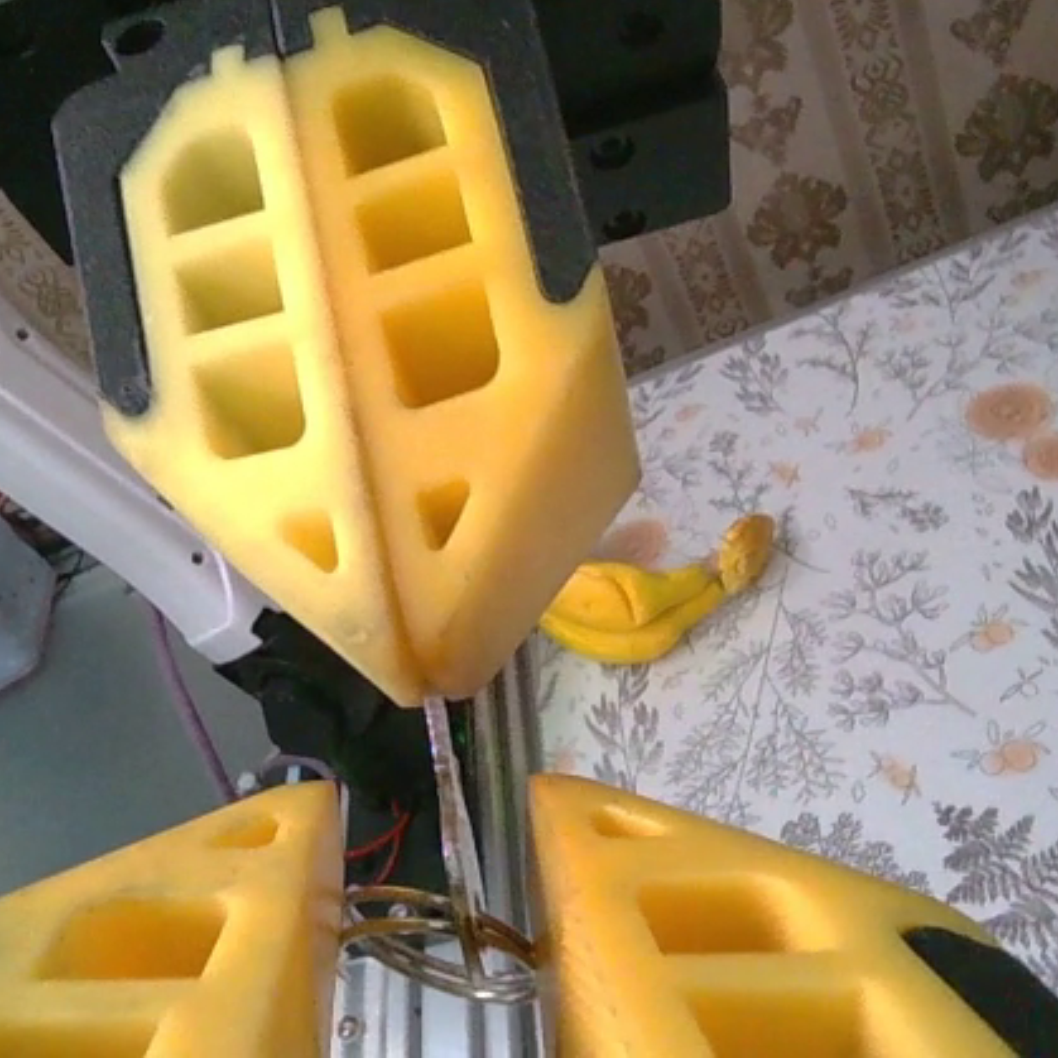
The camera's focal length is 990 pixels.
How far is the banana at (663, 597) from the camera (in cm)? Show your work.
Real size ≈ 11.3 cm
Edges: (546, 633), (764, 568)
Apparent size = √((764 - 546)² + (633 - 568)²) = 227 px
Depth = focal length · real size / apparent size = 990 · 11.3 / 227 = 49.3 cm
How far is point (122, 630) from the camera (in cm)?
75.9
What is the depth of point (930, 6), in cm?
59.5
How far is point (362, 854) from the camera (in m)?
0.477
